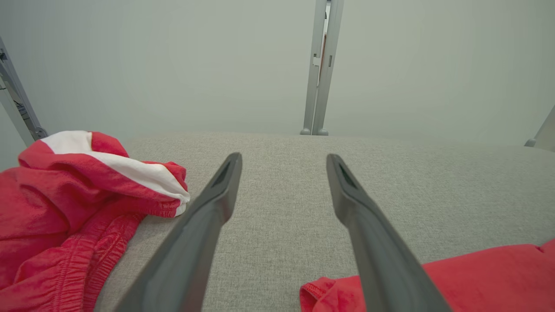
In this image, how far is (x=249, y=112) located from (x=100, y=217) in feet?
1.984

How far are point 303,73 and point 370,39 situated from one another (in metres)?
0.230

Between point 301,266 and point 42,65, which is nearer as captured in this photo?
point 301,266

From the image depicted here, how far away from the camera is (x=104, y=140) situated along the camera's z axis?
0.208 m

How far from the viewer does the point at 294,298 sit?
0.182 metres

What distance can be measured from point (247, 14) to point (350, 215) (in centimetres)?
69.9

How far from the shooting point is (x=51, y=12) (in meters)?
0.586

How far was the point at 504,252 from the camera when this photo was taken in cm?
20.5

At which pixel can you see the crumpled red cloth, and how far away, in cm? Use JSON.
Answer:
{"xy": [64, 208], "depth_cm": 16.9}

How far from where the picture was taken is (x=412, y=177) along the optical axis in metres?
0.330

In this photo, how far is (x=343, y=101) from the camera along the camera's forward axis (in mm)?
761

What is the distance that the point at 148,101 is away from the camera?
2.420 ft

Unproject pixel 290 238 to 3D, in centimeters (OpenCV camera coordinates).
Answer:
(1.4, 9.8, 22.9)

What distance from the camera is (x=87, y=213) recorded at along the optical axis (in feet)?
0.633

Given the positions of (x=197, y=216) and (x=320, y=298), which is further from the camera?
(x=320, y=298)

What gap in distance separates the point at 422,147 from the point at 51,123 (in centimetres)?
120.4

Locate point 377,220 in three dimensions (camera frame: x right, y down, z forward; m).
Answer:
(0.032, 0.023, 0.067)

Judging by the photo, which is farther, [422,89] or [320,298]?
[422,89]
